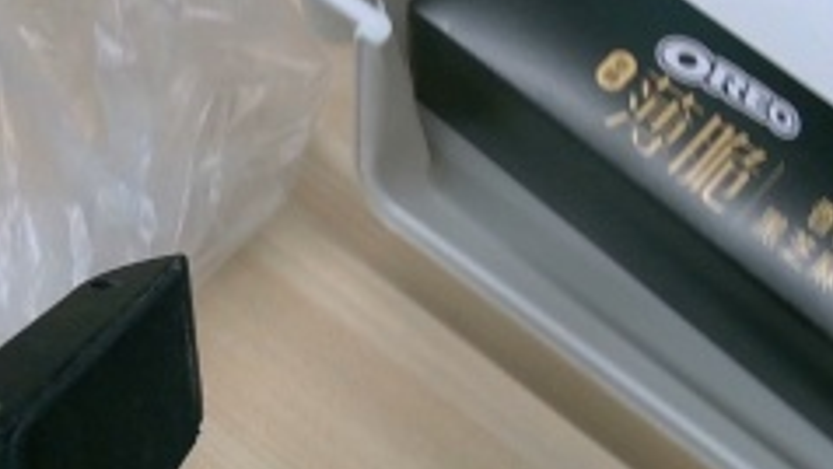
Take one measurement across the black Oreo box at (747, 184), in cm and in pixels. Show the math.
Physical size ≈ 6.6 cm
Edge pixels: (665, 300), (812, 95)
Size in pixels = √((812 - 665)² + (300 - 95)²) = 252 px
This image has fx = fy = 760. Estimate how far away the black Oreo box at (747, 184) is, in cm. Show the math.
Distance from the camera = focal length · physical size / size in pixels = 760 · 6.6 / 252 = 19.9 cm
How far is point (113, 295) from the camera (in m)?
0.083
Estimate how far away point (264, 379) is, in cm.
22.5
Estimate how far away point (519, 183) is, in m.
0.230
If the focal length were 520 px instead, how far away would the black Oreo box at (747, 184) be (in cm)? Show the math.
Distance from the camera = focal length · physical size / size in pixels = 520 · 6.6 / 252 = 13.6 cm
